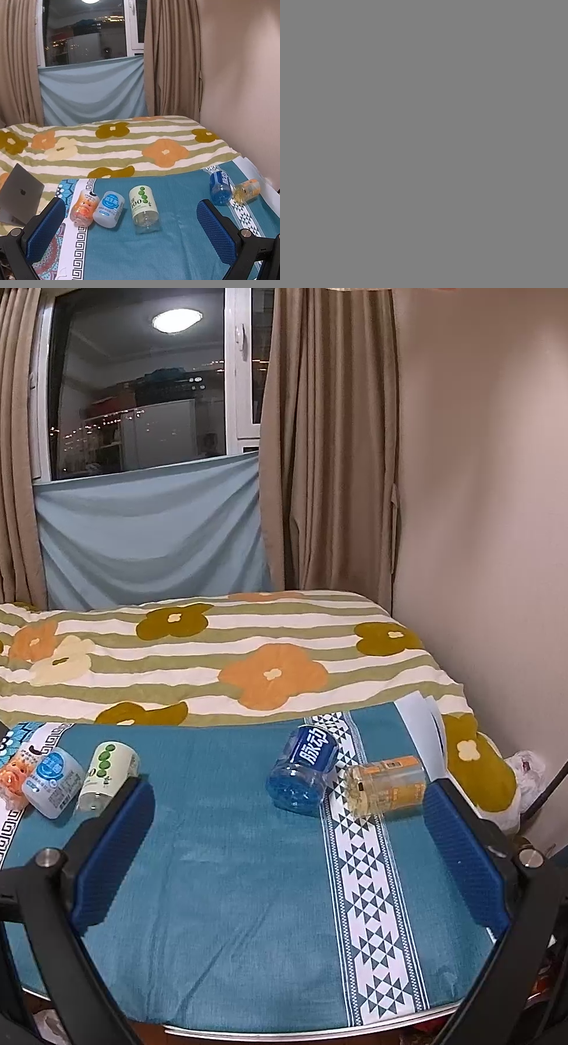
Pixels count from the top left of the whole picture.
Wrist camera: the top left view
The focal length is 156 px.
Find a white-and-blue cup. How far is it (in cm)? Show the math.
Position in the image: (109, 210)
Endpoints: (98, 204), (120, 215)
Size in the image = √((120 - 98)² + (215 - 204)²) = 25 px
Actual size ≈ 5.7 cm
Depth = focal length × actual size / size in the image = 156 × 5.7 / 25 = 35.6 cm
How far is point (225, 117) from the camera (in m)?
1.100
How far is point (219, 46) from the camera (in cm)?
90.7
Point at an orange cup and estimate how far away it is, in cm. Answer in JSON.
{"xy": [84, 211], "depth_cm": 33.7}
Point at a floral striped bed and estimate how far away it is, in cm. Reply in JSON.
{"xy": [108, 147], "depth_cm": 101.7}
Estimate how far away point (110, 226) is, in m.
0.341
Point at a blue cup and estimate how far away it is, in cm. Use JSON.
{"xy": [220, 187], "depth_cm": 36.7}
